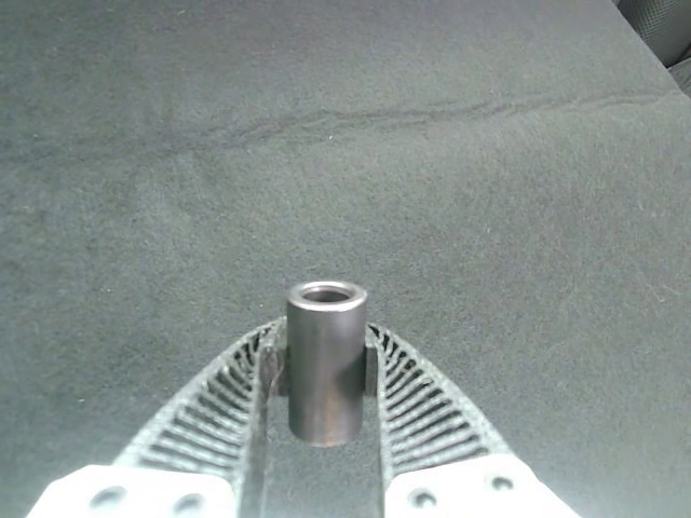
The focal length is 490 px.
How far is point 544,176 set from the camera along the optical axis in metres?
0.284

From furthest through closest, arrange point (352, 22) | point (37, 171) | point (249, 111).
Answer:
1. point (352, 22)
2. point (249, 111)
3. point (37, 171)

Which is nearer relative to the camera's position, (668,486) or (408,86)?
(668,486)

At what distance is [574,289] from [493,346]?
0.065 metres

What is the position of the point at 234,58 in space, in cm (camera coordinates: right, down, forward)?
(-5.4, -9.8, 25.1)

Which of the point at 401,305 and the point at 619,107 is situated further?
the point at 619,107

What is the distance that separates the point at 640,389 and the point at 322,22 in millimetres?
257

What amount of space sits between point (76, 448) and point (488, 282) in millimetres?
181

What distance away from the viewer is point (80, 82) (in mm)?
216

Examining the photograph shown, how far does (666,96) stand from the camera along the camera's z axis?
1.213ft

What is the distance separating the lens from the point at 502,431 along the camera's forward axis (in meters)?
0.204

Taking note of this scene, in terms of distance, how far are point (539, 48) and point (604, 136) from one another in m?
0.079

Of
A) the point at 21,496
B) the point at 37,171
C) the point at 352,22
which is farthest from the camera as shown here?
the point at 352,22

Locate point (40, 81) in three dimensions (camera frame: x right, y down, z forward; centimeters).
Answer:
(-12.8, -7.3, 21.0)

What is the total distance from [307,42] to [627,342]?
232 mm

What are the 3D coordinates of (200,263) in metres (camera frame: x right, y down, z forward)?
(-0.056, 0.005, 0.195)

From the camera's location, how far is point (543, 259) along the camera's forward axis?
0.255 m

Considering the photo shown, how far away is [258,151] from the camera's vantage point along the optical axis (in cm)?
22.9

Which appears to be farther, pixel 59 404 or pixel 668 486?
pixel 668 486

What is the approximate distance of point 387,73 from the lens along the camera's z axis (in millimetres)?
283

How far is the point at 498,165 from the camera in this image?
276mm

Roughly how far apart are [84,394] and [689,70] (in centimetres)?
65.7

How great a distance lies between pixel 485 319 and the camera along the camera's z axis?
0.742ft
